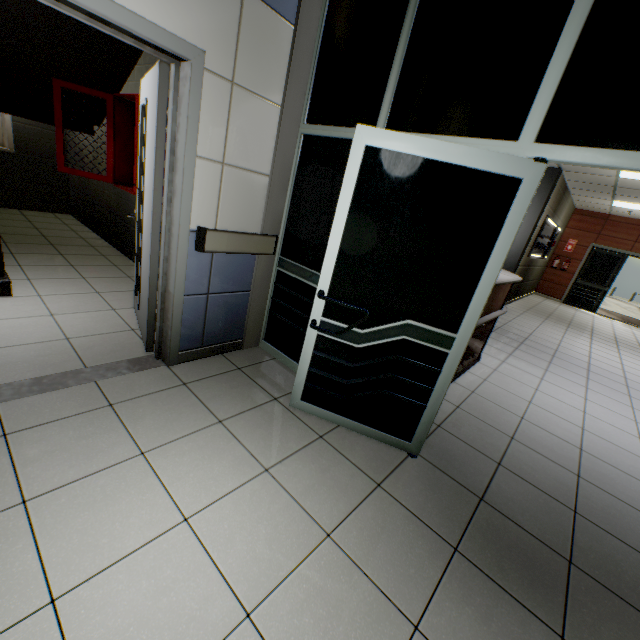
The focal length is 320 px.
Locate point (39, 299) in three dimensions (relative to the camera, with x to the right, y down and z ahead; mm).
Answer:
(-2758, -202, 3146)

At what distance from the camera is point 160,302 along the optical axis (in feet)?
8.16

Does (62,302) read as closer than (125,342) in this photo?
No

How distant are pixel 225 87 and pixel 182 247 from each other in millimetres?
1090

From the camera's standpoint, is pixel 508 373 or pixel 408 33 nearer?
pixel 408 33

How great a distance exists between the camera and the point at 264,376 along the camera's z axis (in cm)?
283

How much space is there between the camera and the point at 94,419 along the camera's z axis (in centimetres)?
196

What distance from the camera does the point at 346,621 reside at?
131cm

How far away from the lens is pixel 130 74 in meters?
4.15

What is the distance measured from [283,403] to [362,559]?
1.21 metres

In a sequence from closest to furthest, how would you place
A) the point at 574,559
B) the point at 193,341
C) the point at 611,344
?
the point at 574,559 < the point at 193,341 < the point at 611,344

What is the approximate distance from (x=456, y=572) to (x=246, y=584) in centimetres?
104

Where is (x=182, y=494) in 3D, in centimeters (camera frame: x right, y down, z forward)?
(-71, 90, 165)

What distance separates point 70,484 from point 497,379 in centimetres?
419

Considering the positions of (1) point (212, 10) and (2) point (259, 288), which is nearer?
(1) point (212, 10)

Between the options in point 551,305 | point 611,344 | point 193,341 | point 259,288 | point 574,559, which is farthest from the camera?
point 551,305

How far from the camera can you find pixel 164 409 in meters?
2.17

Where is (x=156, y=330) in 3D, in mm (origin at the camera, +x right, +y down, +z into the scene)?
(-1329, 85, 2602)

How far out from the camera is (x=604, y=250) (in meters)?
11.3

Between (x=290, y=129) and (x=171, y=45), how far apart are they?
3.20ft

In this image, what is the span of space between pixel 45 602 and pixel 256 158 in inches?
105

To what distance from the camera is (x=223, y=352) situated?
302 cm

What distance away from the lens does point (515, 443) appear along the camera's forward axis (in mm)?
2779
